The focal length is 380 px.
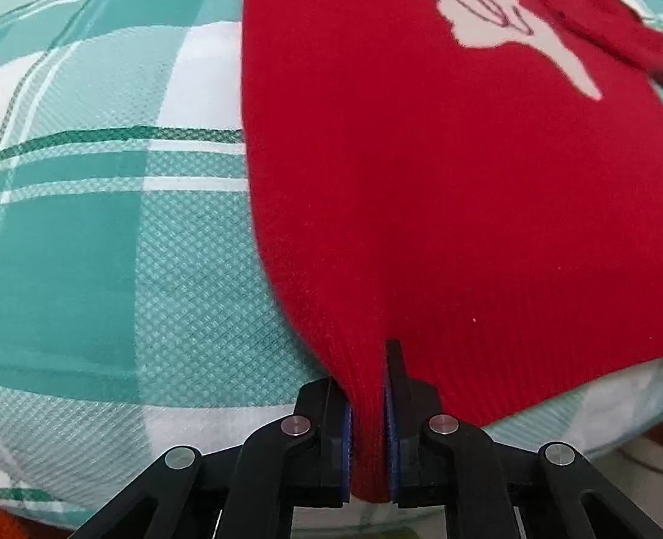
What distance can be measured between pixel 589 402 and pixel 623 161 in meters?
0.137

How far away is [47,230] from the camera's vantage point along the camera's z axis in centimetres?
10.7

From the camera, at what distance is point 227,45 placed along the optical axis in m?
0.147

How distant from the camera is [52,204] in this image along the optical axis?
0.111 metres

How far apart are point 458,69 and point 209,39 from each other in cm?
12.3

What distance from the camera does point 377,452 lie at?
0.099 m

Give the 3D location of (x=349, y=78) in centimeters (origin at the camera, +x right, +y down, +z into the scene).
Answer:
(0.7, -8.1, 14.5)

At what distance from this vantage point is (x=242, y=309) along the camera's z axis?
4.42 inches

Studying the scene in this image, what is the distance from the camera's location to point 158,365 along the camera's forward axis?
4.10 inches

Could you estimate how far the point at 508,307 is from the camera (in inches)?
4.78

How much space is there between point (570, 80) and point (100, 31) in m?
0.281

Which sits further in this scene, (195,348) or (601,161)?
(601,161)

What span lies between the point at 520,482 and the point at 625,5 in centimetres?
55.8

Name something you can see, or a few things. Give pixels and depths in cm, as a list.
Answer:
- teal-and-white plaid cloth (63, 217): 11.0 cm
- red sweater (429, 170): 13.4 cm

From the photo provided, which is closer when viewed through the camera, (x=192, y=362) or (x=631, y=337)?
(x=192, y=362)

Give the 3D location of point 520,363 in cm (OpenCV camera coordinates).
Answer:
(6.7, 3.4, 11.9)

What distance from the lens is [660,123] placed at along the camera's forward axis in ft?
0.645

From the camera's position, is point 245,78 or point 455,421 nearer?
point 455,421
